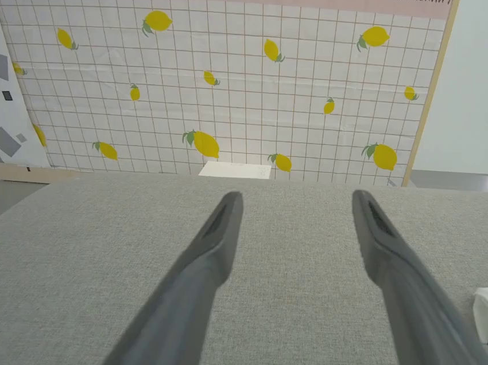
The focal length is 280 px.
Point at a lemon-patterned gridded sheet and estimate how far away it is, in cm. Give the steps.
Pixel: (170, 83)
Endpoints: (19, 78), (425, 98)
Span in the image = √((425 - 19)² + (98 - 78)²) = 406 px
True span ≈ 125.4 cm
Depth = focal length × true span / span in the image = 280 × 125.4 / 406 = 86.5 cm
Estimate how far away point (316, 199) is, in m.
0.392
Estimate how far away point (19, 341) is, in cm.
20.1
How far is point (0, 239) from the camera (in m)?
0.302
